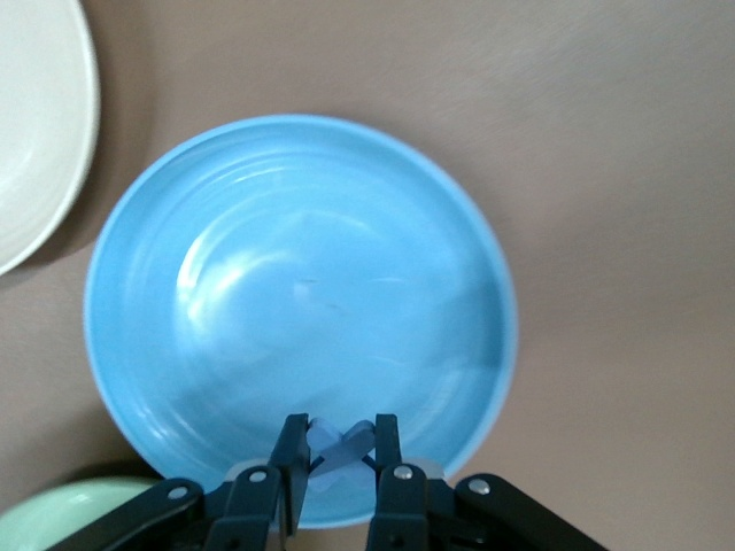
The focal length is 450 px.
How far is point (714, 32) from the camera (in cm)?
19.8
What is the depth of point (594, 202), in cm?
21.4
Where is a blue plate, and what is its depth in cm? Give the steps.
Position in the image: (292, 264)
Endpoints: (85, 313), (511, 284)
Size in the image = √((511 - 85)² + (313 - 284)²) = 427 px
Real size ≈ 19.4 cm
Distance = focal length × real size / size in the image = 450 × 19.4 / 427 = 20.4 cm
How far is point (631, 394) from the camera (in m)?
0.233
